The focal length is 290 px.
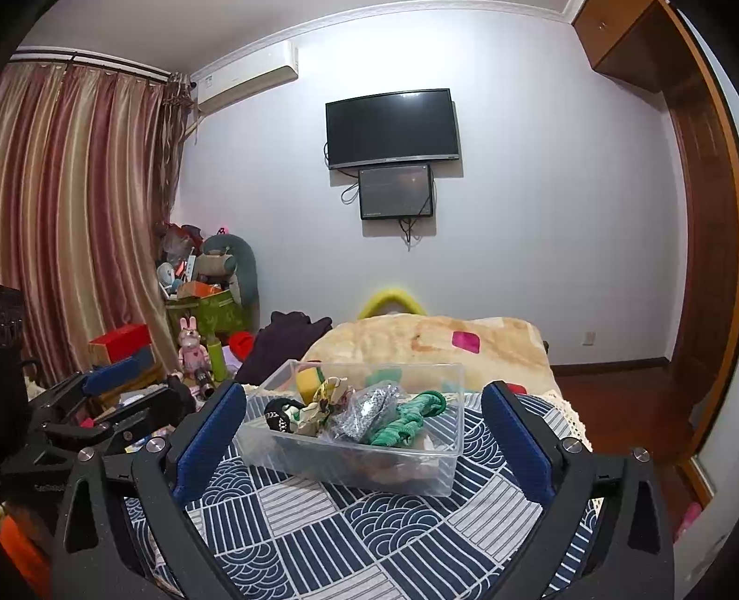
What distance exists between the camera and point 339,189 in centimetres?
160.0

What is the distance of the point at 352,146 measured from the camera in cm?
145.4

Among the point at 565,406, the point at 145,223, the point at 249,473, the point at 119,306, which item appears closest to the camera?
the point at 249,473

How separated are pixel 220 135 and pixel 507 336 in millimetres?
2202

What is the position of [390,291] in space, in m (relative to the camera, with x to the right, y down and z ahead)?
(0.119, -0.050, 1.662)

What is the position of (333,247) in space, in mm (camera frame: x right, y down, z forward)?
(-214, -316, 1694)

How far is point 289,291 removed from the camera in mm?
1835

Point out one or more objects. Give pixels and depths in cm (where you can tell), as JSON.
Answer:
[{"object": "dark garment", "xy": [286, 342], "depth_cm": 88.6}, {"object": "clear plastic bin", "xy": [407, 467]}, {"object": "black patterned cloth", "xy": [277, 412], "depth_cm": 29.7}, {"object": "yellow sponge", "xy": [308, 380], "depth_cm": 29.9}, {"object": "beige blanket", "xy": [440, 346], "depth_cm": 77.6}, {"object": "grey cloth", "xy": [370, 407], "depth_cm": 25.8}]

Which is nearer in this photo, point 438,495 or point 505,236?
point 438,495

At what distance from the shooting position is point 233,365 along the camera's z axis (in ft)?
3.550

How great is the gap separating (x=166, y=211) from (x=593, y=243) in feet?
9.584

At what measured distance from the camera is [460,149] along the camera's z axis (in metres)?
1.381

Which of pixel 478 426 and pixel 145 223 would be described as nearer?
pixel 478 426

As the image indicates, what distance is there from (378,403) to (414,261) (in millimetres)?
1400

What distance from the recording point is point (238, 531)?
0.652 feet

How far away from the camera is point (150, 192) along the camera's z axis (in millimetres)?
1527

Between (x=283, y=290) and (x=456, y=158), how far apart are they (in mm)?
1335

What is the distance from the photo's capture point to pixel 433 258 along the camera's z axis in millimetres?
1575
